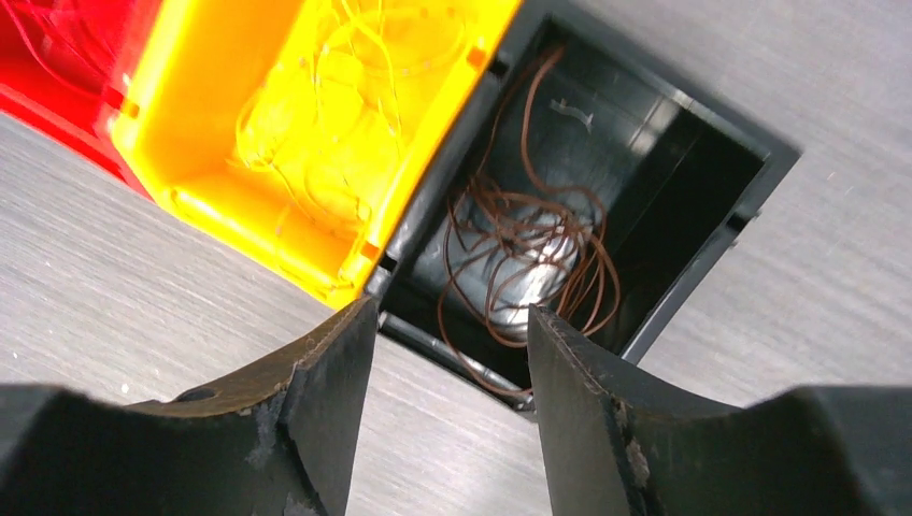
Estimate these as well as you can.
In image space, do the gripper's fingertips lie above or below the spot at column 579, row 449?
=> Above
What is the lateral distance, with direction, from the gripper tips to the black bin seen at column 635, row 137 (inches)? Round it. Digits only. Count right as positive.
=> +4
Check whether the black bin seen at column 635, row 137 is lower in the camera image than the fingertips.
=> Nope
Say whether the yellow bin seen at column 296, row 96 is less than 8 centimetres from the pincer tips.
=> Nope
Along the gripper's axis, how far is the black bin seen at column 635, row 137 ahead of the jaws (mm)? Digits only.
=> 130
